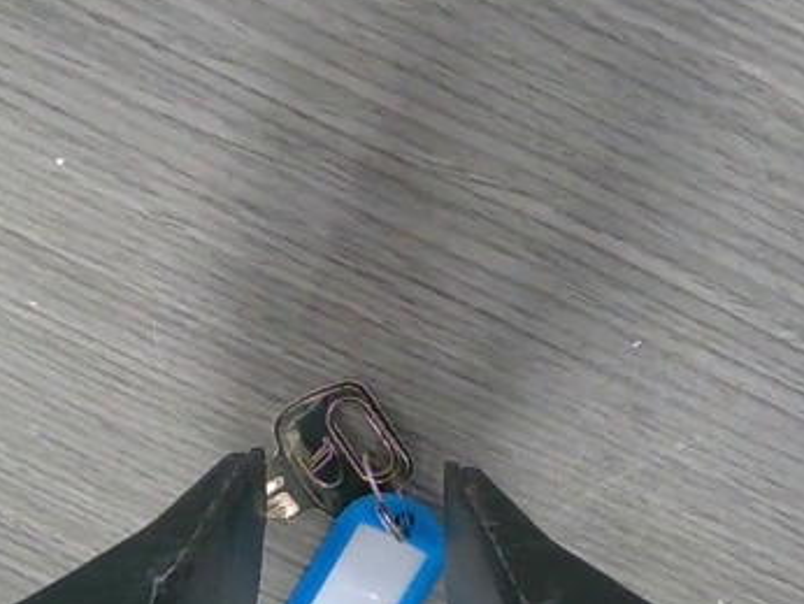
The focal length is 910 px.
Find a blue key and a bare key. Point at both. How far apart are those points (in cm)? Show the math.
Blue key: at (370, 574), depth ≈ 16.9 cm
Bare key: at (340, 440), depth ≈ 16.6 cm
Offset across the image ≈ 2.6 cm
Depth offset = 16.9 − 16.6 = 0.3 cm
Distance = √(offset across the image² + depth offset²) = √(2.6² + 0.3²) = 2.6 cm
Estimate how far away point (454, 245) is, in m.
0.160
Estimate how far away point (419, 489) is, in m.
0.169
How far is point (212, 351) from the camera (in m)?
0.165
